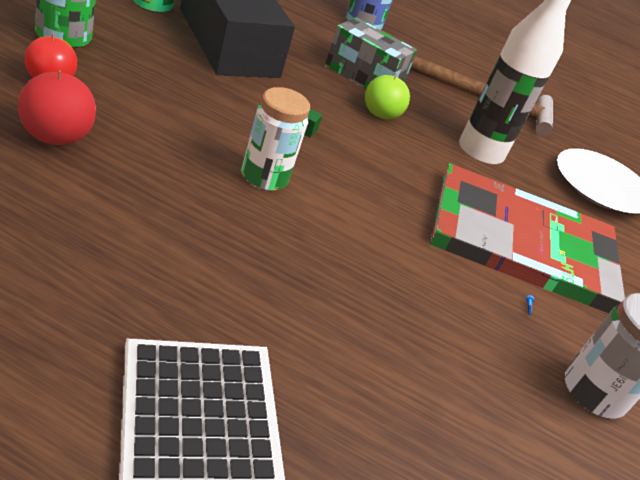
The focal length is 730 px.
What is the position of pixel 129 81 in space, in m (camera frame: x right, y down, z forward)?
(-0.260, -0.216, 1.001)

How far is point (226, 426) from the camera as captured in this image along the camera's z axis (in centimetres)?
61.7

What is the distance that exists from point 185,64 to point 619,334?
702 mm

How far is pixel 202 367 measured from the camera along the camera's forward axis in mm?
654

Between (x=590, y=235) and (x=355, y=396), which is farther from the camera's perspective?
(x=590, y=235)

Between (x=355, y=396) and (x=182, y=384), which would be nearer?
(x=182, y=384)

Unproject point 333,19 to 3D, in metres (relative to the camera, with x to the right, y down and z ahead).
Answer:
(0.025, -0.406, 1.354)

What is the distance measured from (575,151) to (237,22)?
0.570 m

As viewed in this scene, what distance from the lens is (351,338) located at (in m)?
0.755

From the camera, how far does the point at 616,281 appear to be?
0.929 m

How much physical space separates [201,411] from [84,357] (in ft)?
0.385

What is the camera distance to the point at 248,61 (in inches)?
42.67

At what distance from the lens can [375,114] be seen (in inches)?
43.49

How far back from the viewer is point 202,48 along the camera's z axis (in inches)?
44.23

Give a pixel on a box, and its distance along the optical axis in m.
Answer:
(368, 53), 1.150 m

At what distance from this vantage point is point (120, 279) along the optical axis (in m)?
0.727

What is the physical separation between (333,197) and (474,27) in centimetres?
77.3

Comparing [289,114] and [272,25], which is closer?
[289,114]
